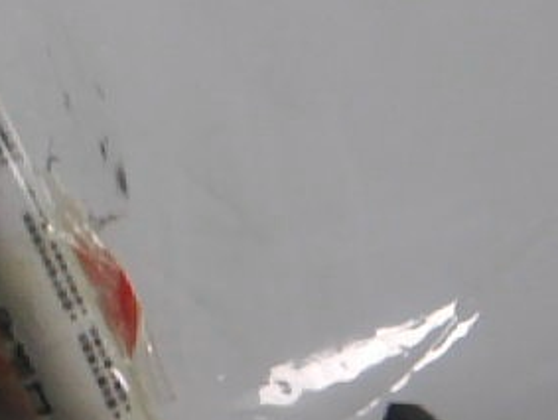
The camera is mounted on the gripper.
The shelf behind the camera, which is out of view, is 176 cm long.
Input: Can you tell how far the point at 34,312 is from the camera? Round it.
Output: About 6 in.
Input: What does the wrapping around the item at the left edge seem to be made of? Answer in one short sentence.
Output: It seems to be made of clear plastic.
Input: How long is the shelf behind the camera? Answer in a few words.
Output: 176 cm
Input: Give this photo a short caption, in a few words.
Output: Printed package on a grey surface
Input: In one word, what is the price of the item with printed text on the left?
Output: Unknown
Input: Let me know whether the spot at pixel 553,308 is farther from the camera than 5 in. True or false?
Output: True.
